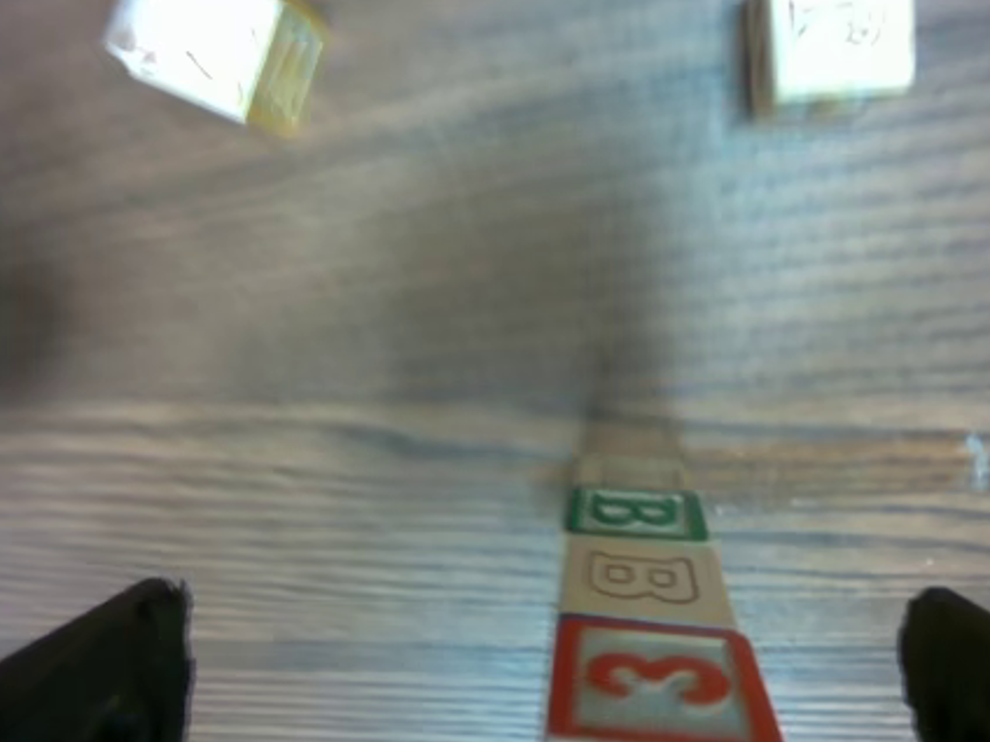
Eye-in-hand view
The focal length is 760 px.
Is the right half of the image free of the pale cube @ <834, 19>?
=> No
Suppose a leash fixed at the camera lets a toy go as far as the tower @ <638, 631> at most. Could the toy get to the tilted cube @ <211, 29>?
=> No
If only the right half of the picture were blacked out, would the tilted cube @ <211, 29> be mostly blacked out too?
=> No
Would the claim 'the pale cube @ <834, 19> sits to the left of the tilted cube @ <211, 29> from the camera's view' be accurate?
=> No
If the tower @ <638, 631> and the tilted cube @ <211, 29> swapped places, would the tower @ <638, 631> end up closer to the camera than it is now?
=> No
